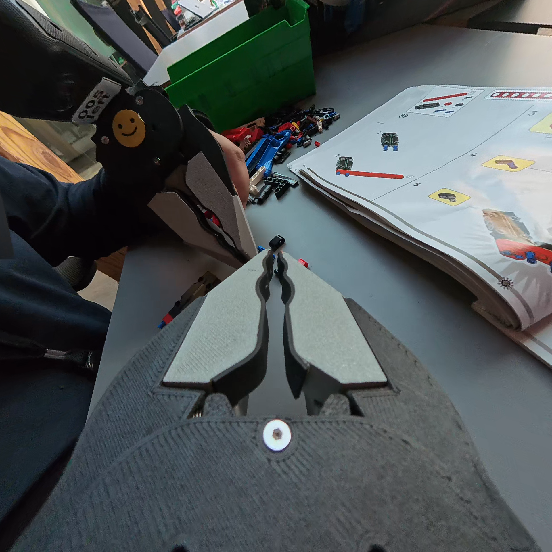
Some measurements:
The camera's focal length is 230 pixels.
(1) how far away is pixel 204,10 from the camera in this shot
A: 81.0 in B: 113.9 in
Solution: A
(2) I'm checking: pixel 167,31 further than 70 in from the camera?
A: Yes B: No
Solution: A
(3) Is pixel 228,390 nearer the camera than pixel 549,542 is?
A: Yes B: No
Solution: A
(4) Tell me the distance from the camera to pixel 128,104.
A: 12.1 in B: 6.7 in
Solution: B
(5) How far does the camera sit from pixel 380,12?
A: 16.1 in B: 9.3 in C: 28.1 in D: 5.3 in
Solution: A
(6) Along the viewing direction, how far away is pixel 538,80?
A: 9.0 in B: 17.0 in C: 32.2 in
Solution: A
(7) What distance is there between pixel 204,10 and pixel 538,80?
A: 61.3 in B: 117.0 in C: 32.2 in D: 223.0 in
Solution: B
